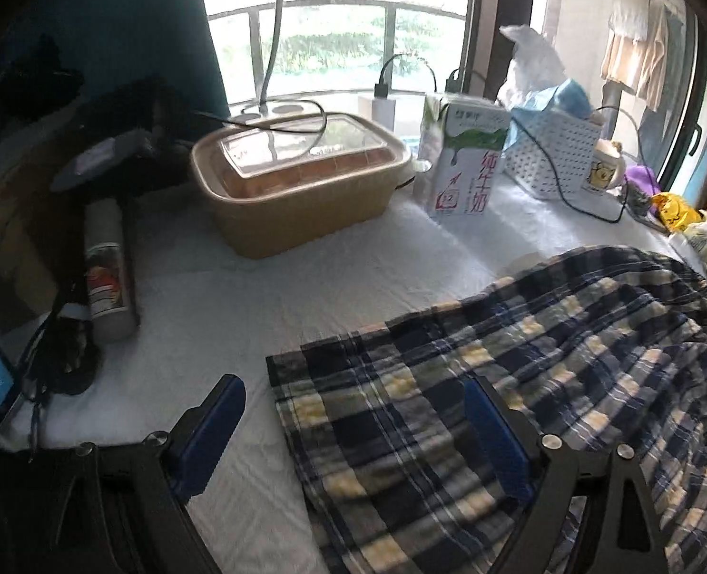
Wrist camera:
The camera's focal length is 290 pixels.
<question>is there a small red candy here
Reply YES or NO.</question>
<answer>NO</answer>
<question>I'd like the distance from the camera to the white-covered bench near 244,289.</question>
<answer>185 mm</answer>
<question>From this vantage point, how far off is pixel 302,416?</question>
<answer>130 mm</answer>
